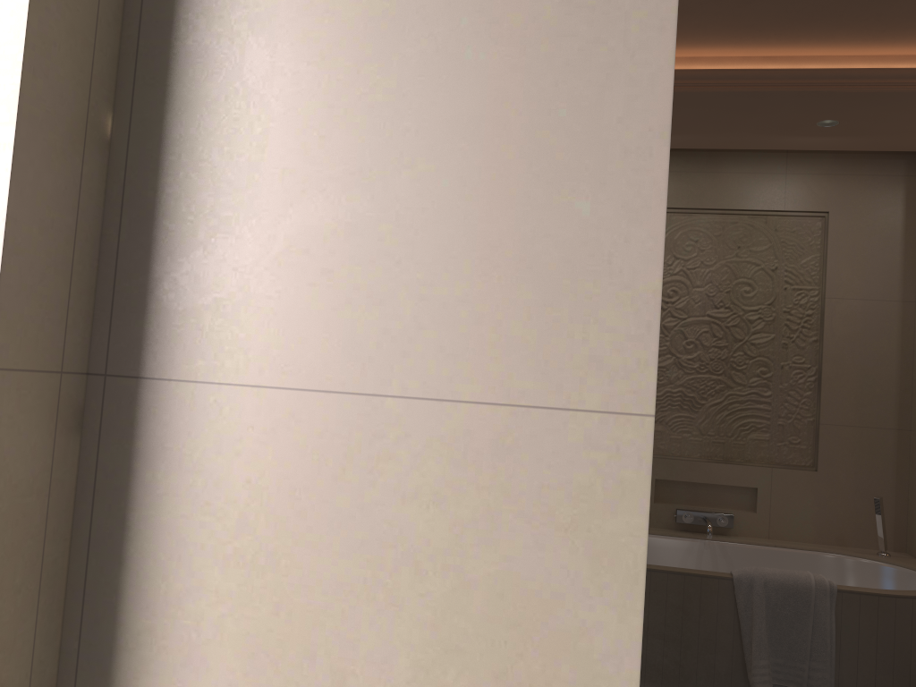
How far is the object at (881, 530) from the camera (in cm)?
376.6
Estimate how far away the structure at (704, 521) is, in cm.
394.7
